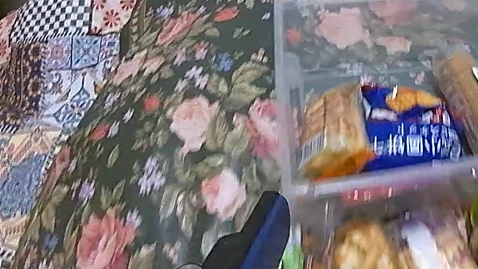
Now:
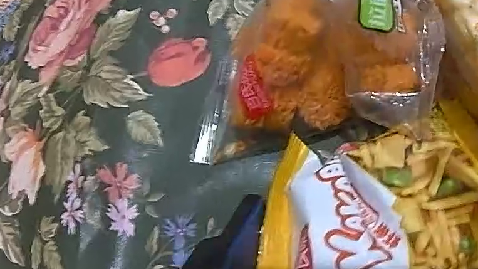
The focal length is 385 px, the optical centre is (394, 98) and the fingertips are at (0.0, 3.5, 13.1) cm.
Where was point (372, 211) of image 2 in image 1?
out of view
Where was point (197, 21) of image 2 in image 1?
[196, 255]
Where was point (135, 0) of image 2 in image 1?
[151, 237]
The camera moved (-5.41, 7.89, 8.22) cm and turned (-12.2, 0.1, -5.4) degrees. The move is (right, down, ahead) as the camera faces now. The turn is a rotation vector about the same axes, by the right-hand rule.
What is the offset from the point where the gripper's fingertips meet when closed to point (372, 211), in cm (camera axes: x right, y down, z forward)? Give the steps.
Match in image 1: out of view, so can't triangulate
Depth by eye: about 10.3 cm
Right of the camera = (x - centre x) * depth / focal length = (372 - 394) * 10.3 / 385 = -0.6 cm
Down from the camera = (y - centre y) * depth / focal length = (211 - 98) * 10.3 / 385 = 3.0 cm
Offset = (right, down, depth) - fingertips = (-0.6, 3.0, 10.3) - (0.0, 3.5, 13.1) = (-0.6, -0.5, -2.8) cm
Would the fingertips close on that exact spot? maybe
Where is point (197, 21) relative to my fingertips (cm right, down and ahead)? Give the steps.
Match in image 1: (196, 255)
Lens distortion: too large to triangulate
Depth by eye: about 15.5 cm
Right of the camera: about -8.9 cm
Down from the camera: about -3.5 cm
Offset = (right, down, depth) - fingertips = (-8.9, -3.5, 15.5) - (0.0, 3.5, 13.1) = (-8.9, -7.0, 2.4) cm
Would the fingertips close on that exact spot? no
